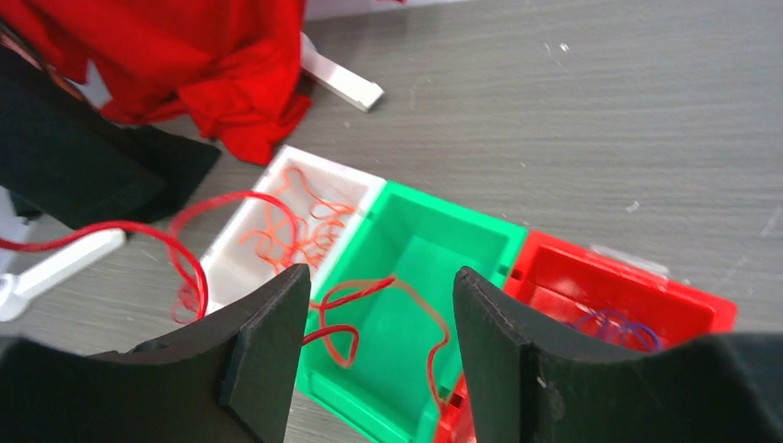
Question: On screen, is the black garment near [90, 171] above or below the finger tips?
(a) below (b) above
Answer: b

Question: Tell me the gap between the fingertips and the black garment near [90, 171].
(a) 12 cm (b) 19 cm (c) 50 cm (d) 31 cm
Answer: d

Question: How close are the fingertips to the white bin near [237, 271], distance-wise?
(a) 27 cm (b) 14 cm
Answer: a

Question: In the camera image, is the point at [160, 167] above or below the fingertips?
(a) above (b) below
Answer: a

